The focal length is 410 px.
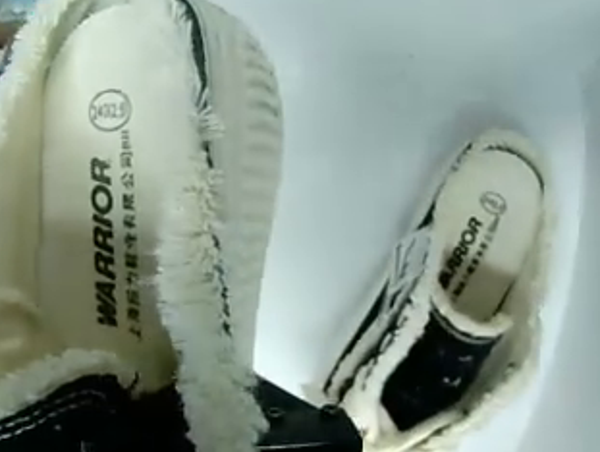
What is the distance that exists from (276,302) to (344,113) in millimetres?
143

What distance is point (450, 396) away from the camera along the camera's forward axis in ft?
0.656

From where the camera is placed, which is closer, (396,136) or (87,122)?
(87,122)

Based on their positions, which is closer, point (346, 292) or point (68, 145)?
point (68, 145)

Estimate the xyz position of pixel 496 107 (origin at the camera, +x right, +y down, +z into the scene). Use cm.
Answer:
(13.9, -7.9, 25.1)

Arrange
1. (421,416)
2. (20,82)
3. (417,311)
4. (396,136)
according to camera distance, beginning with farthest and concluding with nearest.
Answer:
(396,136), (421,416), (417,311), (20,82)

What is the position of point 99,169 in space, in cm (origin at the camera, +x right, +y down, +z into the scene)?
(-5.1, -1.5, 9.6)

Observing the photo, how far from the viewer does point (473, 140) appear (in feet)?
0.768

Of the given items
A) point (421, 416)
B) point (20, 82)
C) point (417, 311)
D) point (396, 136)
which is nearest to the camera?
point (20, 82)

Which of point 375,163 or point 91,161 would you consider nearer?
point 91,161

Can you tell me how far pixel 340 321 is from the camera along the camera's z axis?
281 millimetres

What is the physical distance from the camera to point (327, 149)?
285 millimetres

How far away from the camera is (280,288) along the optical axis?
0.293m

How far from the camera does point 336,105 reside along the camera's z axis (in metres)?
0.283

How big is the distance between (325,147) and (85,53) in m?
0.207

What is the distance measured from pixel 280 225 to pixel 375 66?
0.134 metres

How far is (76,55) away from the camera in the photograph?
3.64 inches

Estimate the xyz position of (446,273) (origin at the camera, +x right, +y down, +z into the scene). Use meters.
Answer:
(0.093, 0.029, 0.244)

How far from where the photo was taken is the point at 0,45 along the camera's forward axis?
1154mm

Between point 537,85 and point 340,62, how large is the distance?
0.483 feet

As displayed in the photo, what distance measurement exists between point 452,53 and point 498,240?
132 millimetres

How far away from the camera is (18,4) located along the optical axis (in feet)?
3.669

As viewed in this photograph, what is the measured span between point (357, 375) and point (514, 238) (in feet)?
0.406
